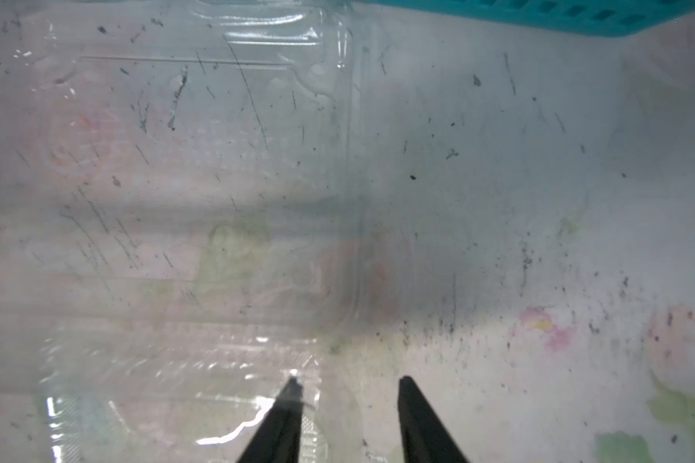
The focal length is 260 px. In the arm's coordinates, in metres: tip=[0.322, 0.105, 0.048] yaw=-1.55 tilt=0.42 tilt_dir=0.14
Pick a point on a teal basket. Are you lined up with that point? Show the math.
Teal basket: pixel (616, 18)
Going straight down, the gripper lands at: (347, 343)
Offset right in the image ≈ 0.108 m
Offset up in the image ≈ 0.135 m
Image right, in the arm's axes = (cos(yaw), sin(yaw)) = (cos(-1.55), sin(-1.55)) = (0.021, -1.000)
Image up, in the arm's axes = (-sin(yaw), cos(yaw)) = (1.000, 0.021)
Move = offset right × image right + offset up × image up = 0.108 × (0.021, -1.000) + 0.135 × (1.000, 0.021) = (0.137, -0.105) m
Goal = tip + move = (0.322, 0.105) + (0.137, -0.105) = (0.459, 0.000) m
Length of the move = √(0.137² + (-0.105)²) = 0.173 m
Lined up (within 0.02 m)? 0.173 ≥ 0.02, so no
